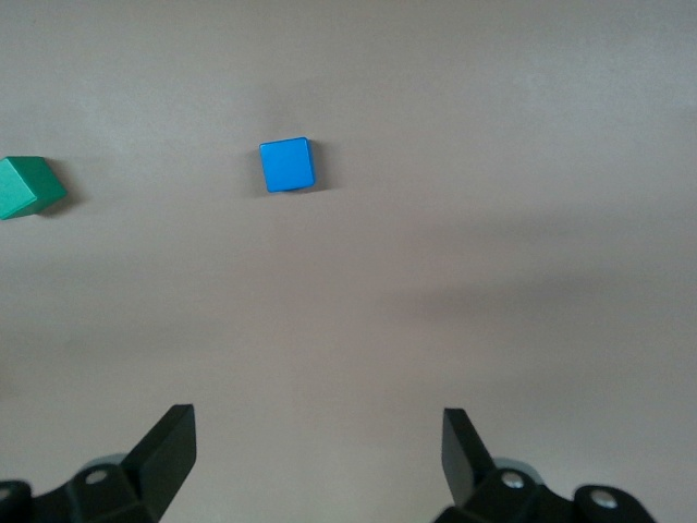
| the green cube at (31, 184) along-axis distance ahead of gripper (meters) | 0.281 |
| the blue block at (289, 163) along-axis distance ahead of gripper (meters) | 0.282 |
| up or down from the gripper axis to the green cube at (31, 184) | up |
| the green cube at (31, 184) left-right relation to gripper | left |
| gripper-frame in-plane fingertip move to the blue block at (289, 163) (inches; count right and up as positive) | -2.0, 5.1 |
